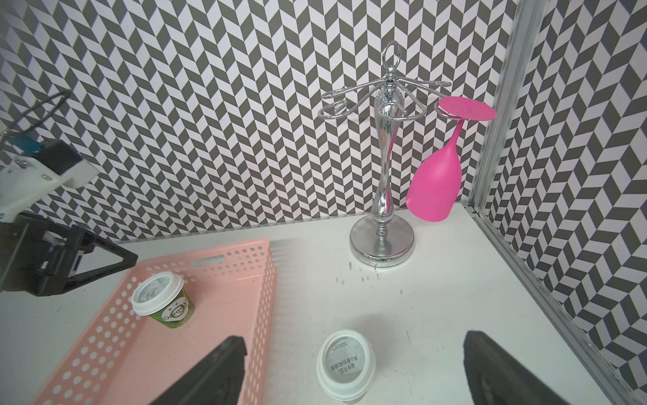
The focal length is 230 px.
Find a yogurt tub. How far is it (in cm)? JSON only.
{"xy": [160, 300], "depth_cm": 35.8}
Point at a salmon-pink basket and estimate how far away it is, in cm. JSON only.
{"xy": [129, 356], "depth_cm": 36.5}
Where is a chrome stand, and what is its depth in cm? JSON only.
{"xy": [380, 243], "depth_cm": 48.7}
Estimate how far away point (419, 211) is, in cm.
39.7
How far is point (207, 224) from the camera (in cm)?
61.2
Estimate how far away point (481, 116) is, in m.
0.29
